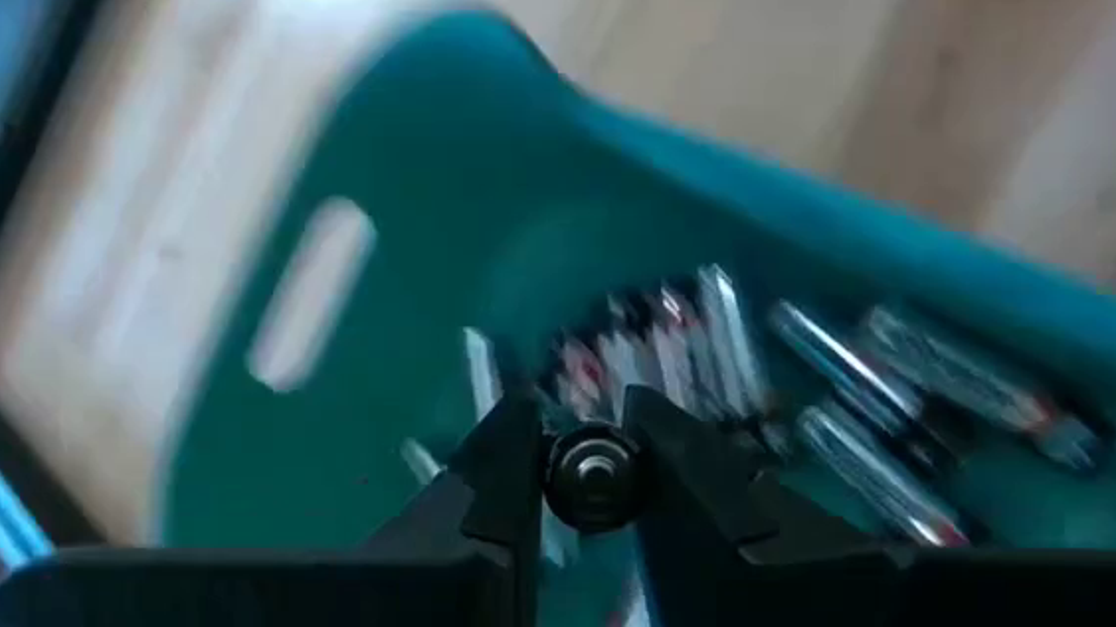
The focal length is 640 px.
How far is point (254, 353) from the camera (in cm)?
14.7
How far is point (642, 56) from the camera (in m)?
0.189
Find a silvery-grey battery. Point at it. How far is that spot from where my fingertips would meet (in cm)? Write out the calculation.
Where the fingertips would meet: pixel (590, 420), depth ≈ 11.0 cm
Silvery-grey battery: pixel (954, 370), depth ≈ 13.6 cm
Forward = object depth − fingertip depth = 13.6 − 11.0 = 2.6 cm
Right of the fingertips ≈ 8.0 cm
Down from the fingertips ≈ -0.6 cm
Total distance = √(forward² + right² + down²) = √(2.6² + 8.0² + (-0.6)²) = 8.4 cm
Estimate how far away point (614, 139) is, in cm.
13.8
